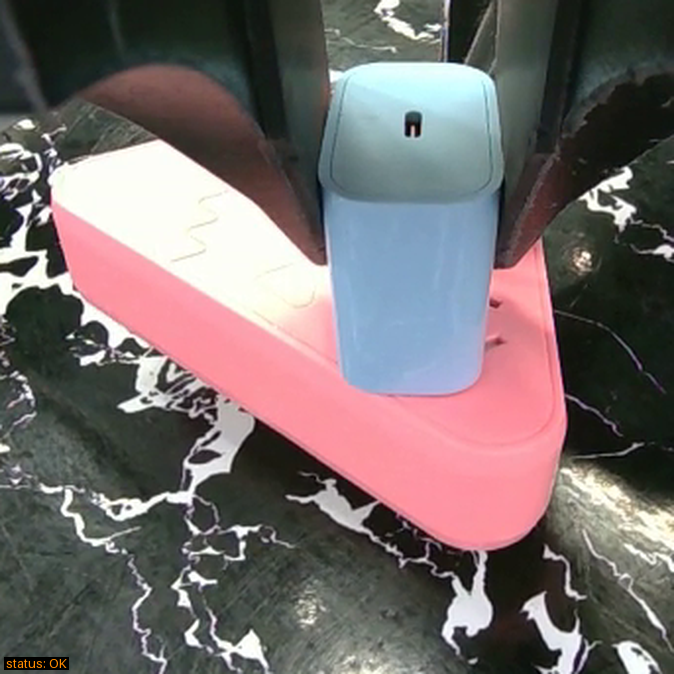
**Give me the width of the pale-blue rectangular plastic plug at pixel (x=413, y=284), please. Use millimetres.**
26 millimeters.

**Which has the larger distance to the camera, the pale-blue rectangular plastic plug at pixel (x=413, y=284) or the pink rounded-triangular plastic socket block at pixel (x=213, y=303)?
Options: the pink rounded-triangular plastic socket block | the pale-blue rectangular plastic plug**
the pink rounded-triangular plastic socket block

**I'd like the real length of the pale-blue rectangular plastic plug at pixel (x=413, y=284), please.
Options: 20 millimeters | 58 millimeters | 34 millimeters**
58 millimeters

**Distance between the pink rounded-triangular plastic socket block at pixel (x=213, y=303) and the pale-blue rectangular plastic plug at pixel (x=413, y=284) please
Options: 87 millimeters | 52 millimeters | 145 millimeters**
52 millimeters

